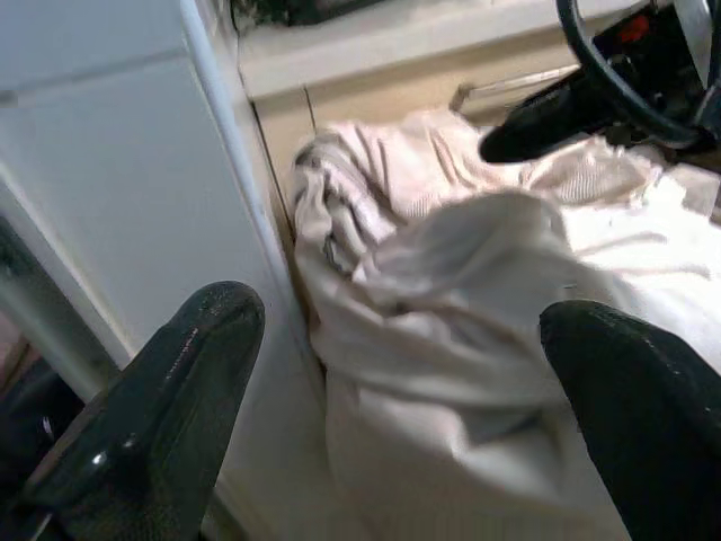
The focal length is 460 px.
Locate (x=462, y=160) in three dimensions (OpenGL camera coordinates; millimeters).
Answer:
(98, 111, -462)

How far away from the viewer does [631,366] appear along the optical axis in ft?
0.239

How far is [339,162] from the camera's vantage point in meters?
0.417

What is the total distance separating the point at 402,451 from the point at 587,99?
0.235 m

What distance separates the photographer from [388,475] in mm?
329

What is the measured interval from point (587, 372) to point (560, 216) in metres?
0.248

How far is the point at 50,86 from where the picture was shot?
25.0 centimetres

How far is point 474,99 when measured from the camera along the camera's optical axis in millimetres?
569

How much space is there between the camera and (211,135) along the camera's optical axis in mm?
289

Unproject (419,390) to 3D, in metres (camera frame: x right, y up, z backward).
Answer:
(0.035, -0.078, -0.297)

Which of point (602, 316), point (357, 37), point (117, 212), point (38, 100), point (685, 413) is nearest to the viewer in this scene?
point (685, 413)

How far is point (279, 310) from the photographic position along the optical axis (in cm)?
39.7

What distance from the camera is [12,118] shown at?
254 mm

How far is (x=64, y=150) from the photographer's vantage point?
27.1cm

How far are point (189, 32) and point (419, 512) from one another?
0.351 meters

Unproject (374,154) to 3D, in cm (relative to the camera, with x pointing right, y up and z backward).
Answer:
(0.9, 10.5, -41.7)

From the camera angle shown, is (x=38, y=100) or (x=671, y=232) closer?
(x=38, y=100)

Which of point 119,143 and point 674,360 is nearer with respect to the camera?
point 674,360

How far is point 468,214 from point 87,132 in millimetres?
246

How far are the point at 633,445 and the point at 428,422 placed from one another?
8.89 inches

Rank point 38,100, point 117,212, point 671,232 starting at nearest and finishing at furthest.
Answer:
point 38,100, point 117,212, point 671,232

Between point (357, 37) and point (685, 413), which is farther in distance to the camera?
point (357, 37)

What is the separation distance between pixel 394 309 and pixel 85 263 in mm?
219
